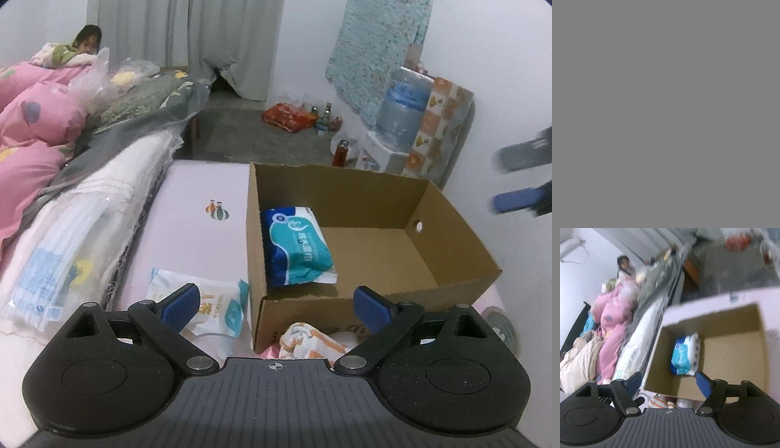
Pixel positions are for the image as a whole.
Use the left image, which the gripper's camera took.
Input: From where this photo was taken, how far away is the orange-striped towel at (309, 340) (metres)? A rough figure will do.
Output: 0.17 metres
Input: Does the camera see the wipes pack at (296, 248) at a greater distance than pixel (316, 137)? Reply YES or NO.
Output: NO
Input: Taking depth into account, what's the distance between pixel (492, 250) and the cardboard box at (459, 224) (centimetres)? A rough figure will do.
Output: 73 centimetres
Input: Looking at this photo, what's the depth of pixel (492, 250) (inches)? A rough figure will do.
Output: 30 inches
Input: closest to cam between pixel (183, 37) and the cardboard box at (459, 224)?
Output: The cardboard box at (459, 224)
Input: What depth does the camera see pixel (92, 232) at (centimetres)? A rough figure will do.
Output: 26 centimetres
